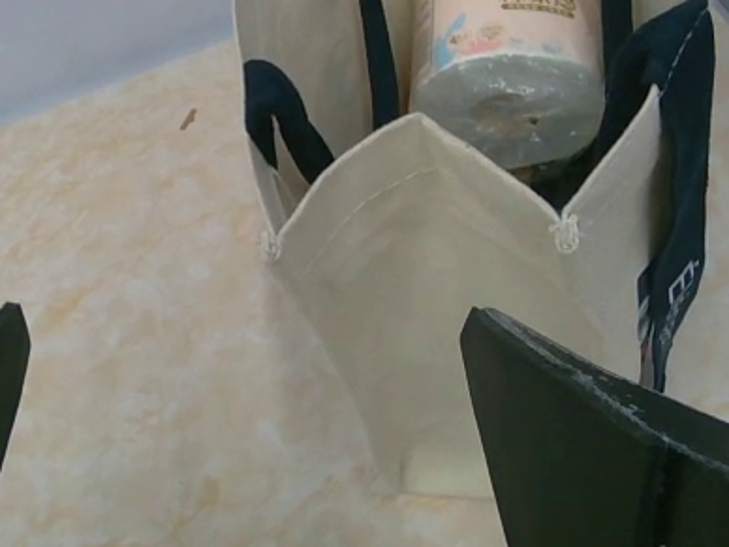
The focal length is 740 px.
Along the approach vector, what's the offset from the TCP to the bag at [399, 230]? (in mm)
Measured along the approach axis, the fingertips are short of the bag at [399, 230] by 93 millimetres.

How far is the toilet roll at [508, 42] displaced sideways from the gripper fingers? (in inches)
Compared with the fingertips, the toilet roll at [508, 42] sits off to the side by 5.2 inches right.

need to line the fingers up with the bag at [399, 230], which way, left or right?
Relative to the gripper, the bag at [399, 230] is on the right.

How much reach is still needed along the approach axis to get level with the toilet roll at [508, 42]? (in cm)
Only counting the approach direction, the toilet roll at [508, 42] is forward of the fingertip plane by 24.0 centimetres.

